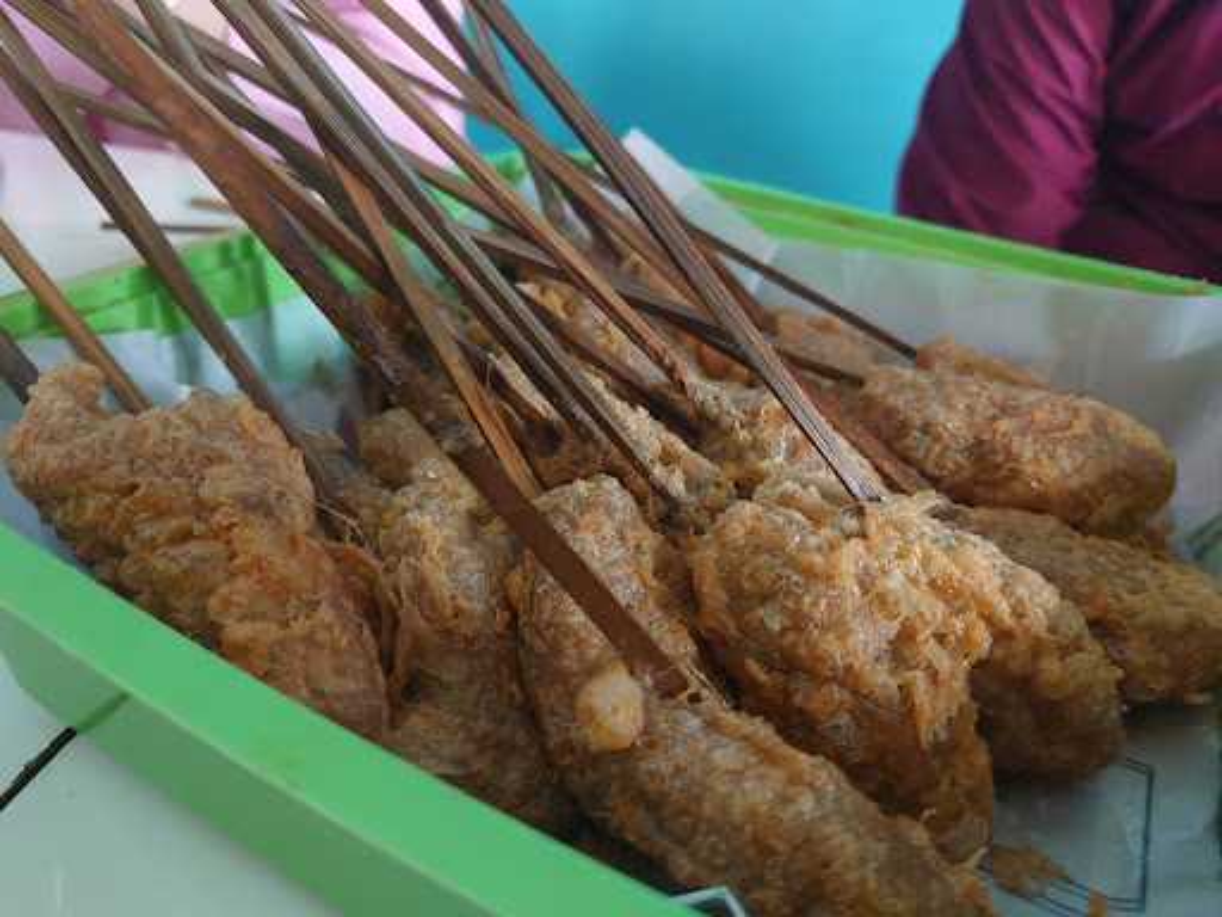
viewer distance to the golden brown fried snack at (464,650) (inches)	12.8
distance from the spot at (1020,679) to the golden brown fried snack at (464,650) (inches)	4.4
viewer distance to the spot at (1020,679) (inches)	12.9
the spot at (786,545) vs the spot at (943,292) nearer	spot at (786,545)
